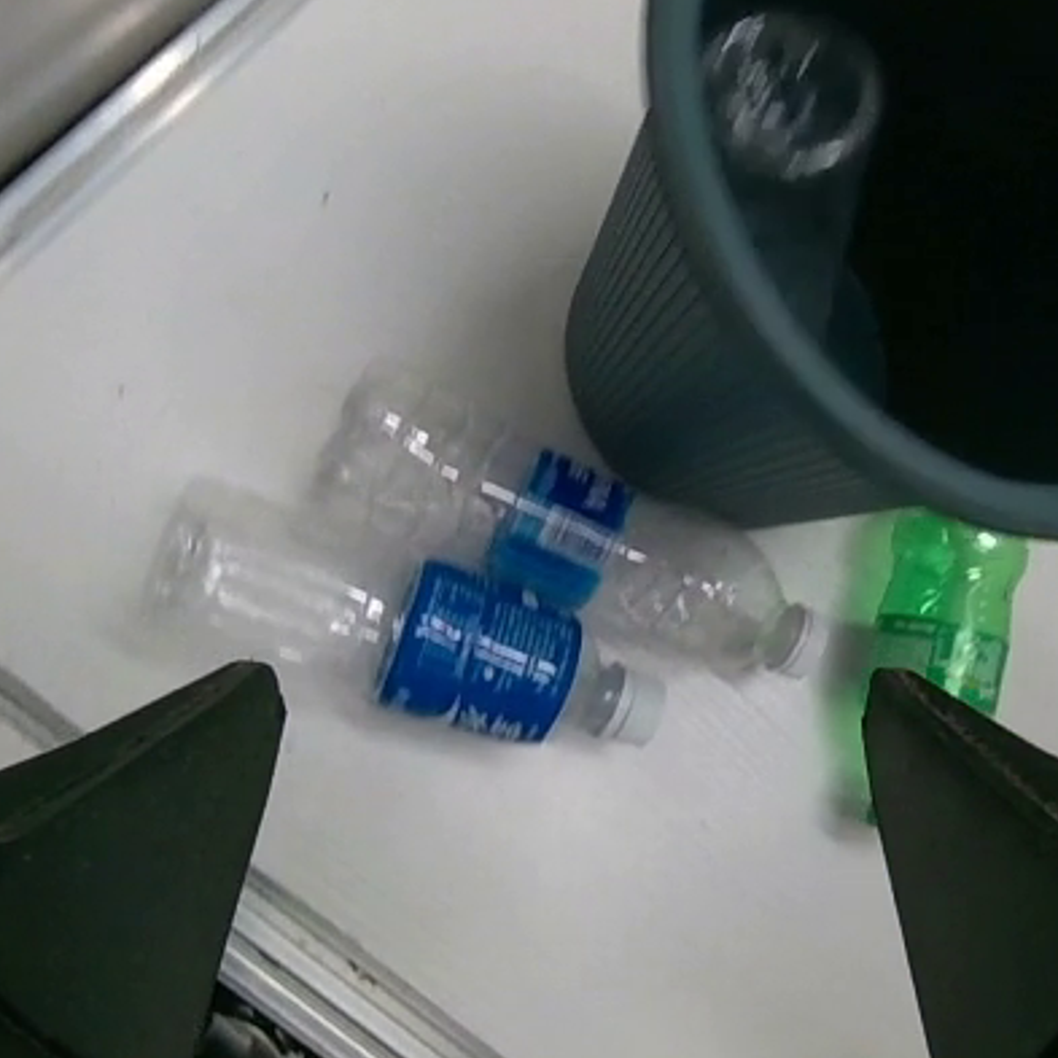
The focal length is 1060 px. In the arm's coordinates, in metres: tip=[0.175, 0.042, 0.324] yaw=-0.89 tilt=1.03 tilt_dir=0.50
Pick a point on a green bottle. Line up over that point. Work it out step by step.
Green bottle: at (943, 615)
Going straight down, the gripper lands at: (391, 690)
Gap right in the picture ≈ 0.242 m
Gap up in the picture ≈ 0.035 m
Picture right, in the arm's axes = (cos(yaw), sin(yaw)) = (cos(-0.89), sin(-0.89)) = (0.629, -0.777)
Picture up, in the arm's axes = (-sin(yaw), cos(yaw)) = (0.777, 0.629)
Move = gap right * picture right + gap up * picture up = 0.242 * (0.629, -0.777) + 0.035 * (0.777, 0.629) = (0.179, -0.166) m
Goal = tip + move = (0.175, 0.042) + (0.179, -0.166) = (0.354, -0.124) m
Distance to move = sqrt(0.179^2 + (-0.166)^2) = 0.244 m
Lined up already (within 0.02 m)? 0.244 >= 0.02, so no
